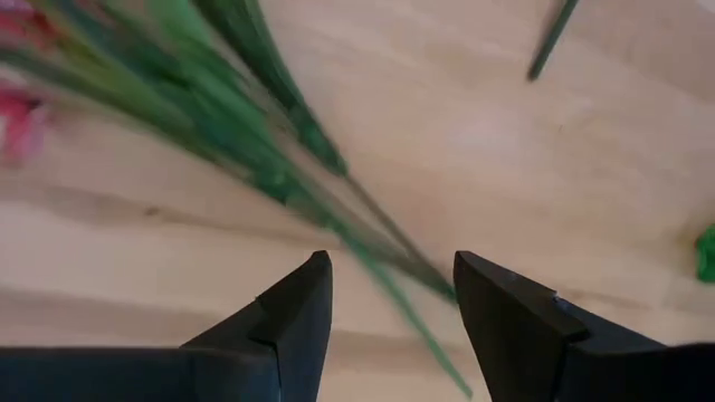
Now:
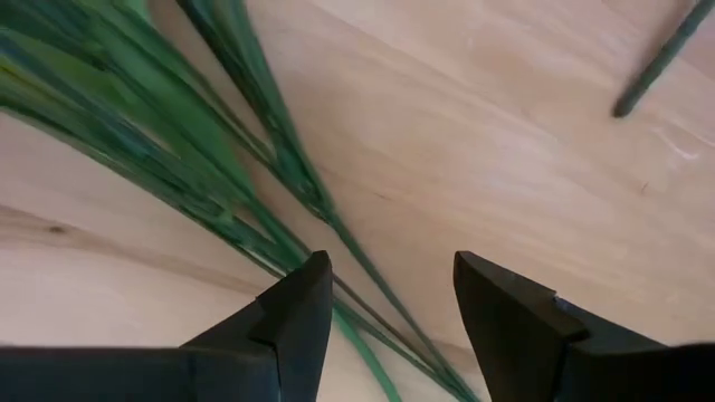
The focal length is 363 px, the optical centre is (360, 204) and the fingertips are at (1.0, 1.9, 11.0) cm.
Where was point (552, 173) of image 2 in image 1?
[494, 125]
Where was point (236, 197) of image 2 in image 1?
[281, 166]
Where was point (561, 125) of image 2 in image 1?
[494, 89]
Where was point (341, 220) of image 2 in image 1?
[351, 175]
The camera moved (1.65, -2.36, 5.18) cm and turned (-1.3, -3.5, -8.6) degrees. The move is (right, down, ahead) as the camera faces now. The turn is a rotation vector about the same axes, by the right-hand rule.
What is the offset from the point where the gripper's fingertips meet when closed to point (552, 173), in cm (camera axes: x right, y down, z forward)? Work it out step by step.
In image 1: (494, 125)
Lens distortion: small
Corrected for the turn = (494, 125) rotated by (1.3, 3.5, 8.6) degrees = (532, 138)
Shift in y = 138 - 173 = -35 px
Pixels from centre = 138 - 204 = -66 px
Depth = (focal length · move down - pixels from centre · move ahead) / shift = (363 · (-2.36) - (-66) · 5.18) / (-35) = (-856.68 - (-341.88)) / (-35) = -514.8 / (-35) = 14.7 cm
Right of the camera = (x - centre x) · depth / focal length = (552 - 360) · 14.7 / 363 = 7.8 cm
Down from the camera = (y - centre y) · depth / focal length = (173 - 204) · 14.7 / 363 = -1.3 cm
From the fingertips = (right, down, depth) - fingertips = (7.8, -1.3, 14.7) - (1.0, 1.9, 11.0) = (6.8, -3.2, 3.7) cm
Would the fingertips close on that exact spot? no
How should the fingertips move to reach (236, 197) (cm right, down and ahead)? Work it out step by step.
In image 1: (281, 166)
Lens distortion: small
Corrected for the turn = (281, 166) rotated by (1.3, 3.5, 8.6) degrees = (311, 148)
Shift in x = 311 - 236 = 75 px
Pixels from centre = 311 - 360 = -49 px
Depth = (focal length · move right - pixels from centre · move ahead) / shift = (363 · 1.65 - (-49) · 5.18) / 75 = (598.95 - (-253.82)) / 75 = 852.77 / 75 = 11.4 cm
Right of the camera = (x - centre x) · depth / focal length = (236 - 360) · 11.4 / 363 = -3.9 cm
Down from the camera = (y - centre y) · depth / focal length = (197 - 204) · 11.4 / 363 = -0.2 cm
From the fingertips = (right, down, depth) - fingertips = (-3.9, -0.2, 11.4) - (1.0, 1.9, 11.0) = (-4.9, -2.1, 0.4) cm
Would the fingertips close on that exact spot? no
